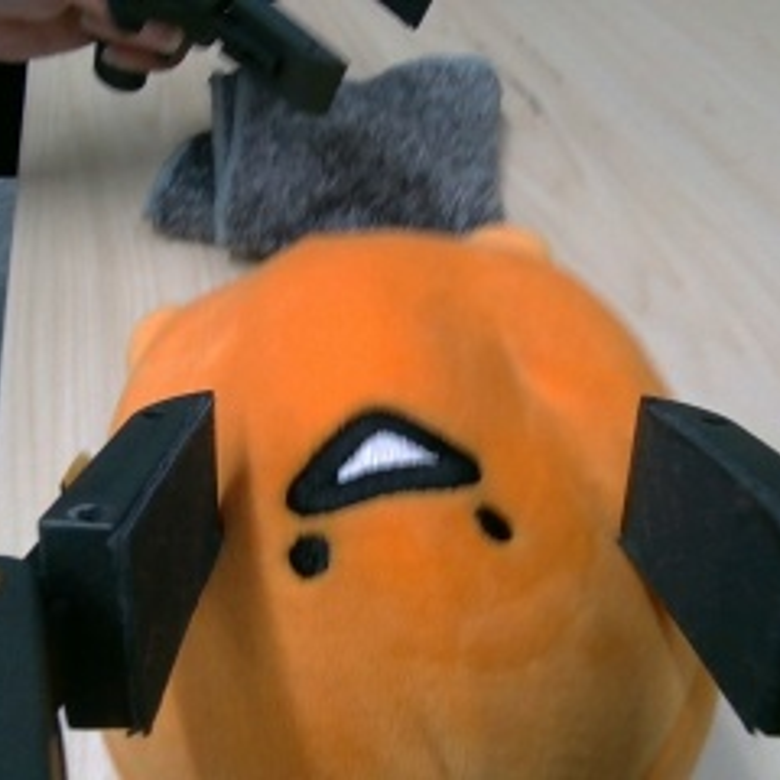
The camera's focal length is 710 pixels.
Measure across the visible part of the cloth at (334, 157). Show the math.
Physical size: about 14.9 cm
Edges: (164, 168), (498, 147)
Size in the image = sqrt((498 - 164)^2 + (168 - 147)^2) = 335 px
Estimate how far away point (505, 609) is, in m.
0.091
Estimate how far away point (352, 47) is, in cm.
42.2
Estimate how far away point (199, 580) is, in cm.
9.0
